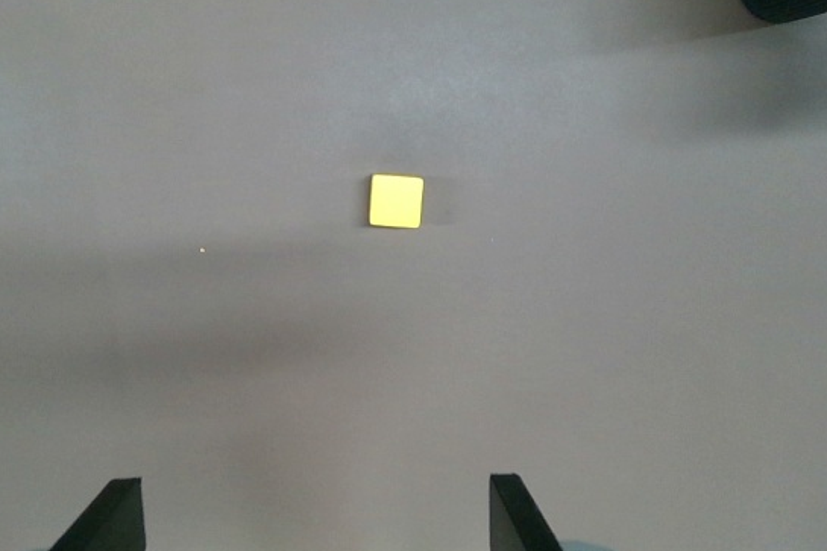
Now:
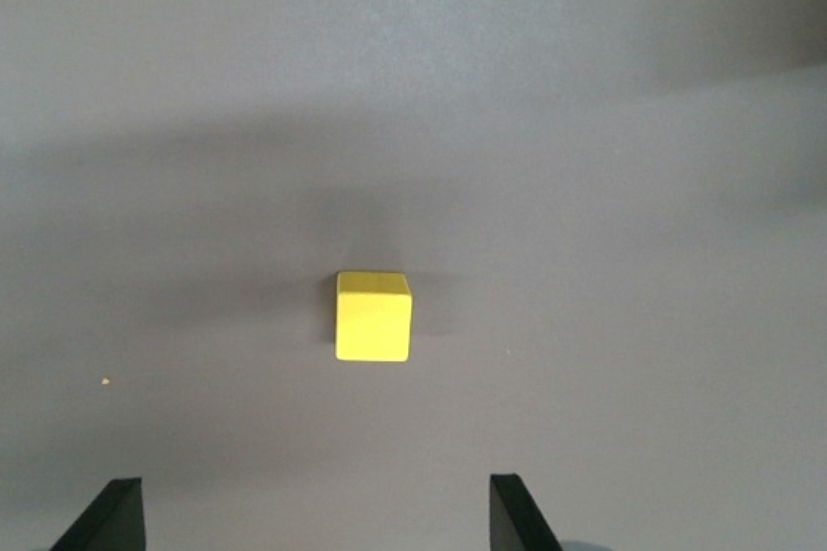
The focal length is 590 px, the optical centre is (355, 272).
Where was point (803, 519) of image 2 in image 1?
[725, 391]
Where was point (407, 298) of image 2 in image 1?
[420, 181]
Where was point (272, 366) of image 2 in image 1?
[321, 245]
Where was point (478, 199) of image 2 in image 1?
[472, 125]
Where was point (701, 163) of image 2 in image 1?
[629, 103]
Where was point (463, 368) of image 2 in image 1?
[460, 252]
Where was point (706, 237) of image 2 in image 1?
[635, 158]
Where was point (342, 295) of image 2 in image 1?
[374, 181]
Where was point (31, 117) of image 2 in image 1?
[170, 59]
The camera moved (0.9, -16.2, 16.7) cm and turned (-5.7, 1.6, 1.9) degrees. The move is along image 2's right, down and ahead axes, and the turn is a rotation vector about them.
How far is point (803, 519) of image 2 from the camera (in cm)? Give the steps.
Match in image 1: (725, 391)
Lens distortion: small
With the camera's turn undone = (725, 391) rotated by (5.7, -1.6, -1.9) degrees = (700, 318)
Shift in y = 318 − 519 = -201 px
Pixels from centre = 318 − 272 = 46 px
Depth = (focal length × move down − pixels from centre × move ahead) ÷ shift = (590 × (-16.2) − 46 × 16.7) ÷ (-201) = (-9558 − 768.2) ÷ (-201) = -10326.2 ÷ (-201) = 51.4 cm
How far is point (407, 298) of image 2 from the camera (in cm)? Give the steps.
Match in image 1: (420, 181)
Lens distortion: small
With the camera's turn undone = (420, 181) rotated by (5.7, -1.6, -1.9) degrees = (400, 118)
Shift in y = 118 − 298 = -180 px
Pixels from centre = 118 − 272 = -154 px
Depth = (focal length × move down − pixels from centre × move ahead) ÷ shift = (590 × (-16.2) − (-154) × 16.7) ÷ (-180) = (-9558 − (-2571.8)) ÷ (-180) = -6986.2 ÷ (-180) = 38.8 cm
